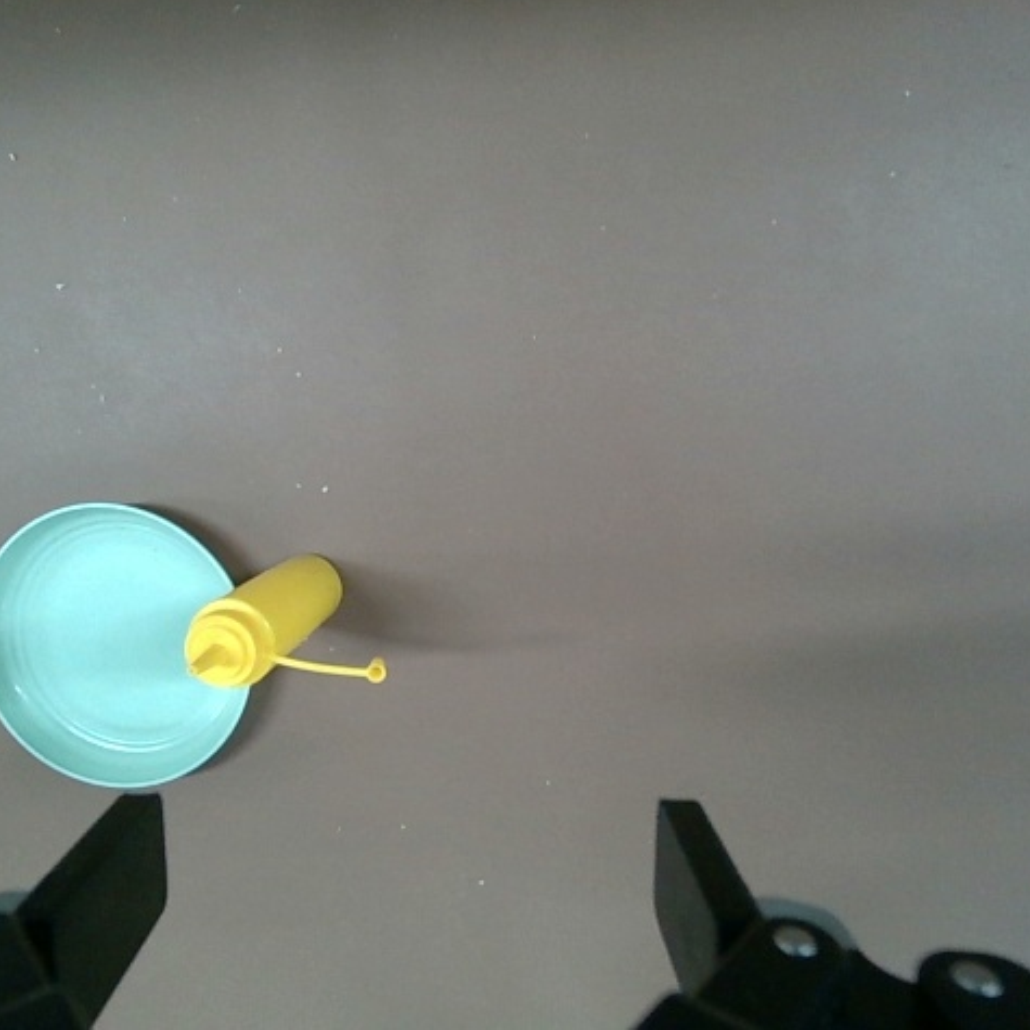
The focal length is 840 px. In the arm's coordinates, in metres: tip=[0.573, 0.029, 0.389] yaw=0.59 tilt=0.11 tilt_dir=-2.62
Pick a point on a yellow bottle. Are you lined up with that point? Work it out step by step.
Yellow bottle: pixel (248, 629)
Spot straight below the gripper: (517, 540)
Offset right in the picture: about -0.128 m
Offset up in the picture: about -0.026 m
Picture right, in the arm's axes = (cos(yaw), sin(yaw)) = (cos(0.59), sin(0.59)) = (0.831, 0.556)
Picture up, in the arm's axes = (-sin(yaw), cos(yaw)) = (-0.556, 0.831)
Move = offset right * picture right + offset up * picture up = -0.128 * (0.831, 0.556) + (-0.026) * (-0.556, 0.831) = (-0.092, -0.093) m
Goal = tip + move = (0.573, 0.029) + (-0.092, -0.093) = (0.481, -0.064) m
Length of the move = sqrt((-0.092)^2 + (-0.093)^2) = 0.131 m
Lined up (within 0.02 m)? 0.131 >= 0.02, so no
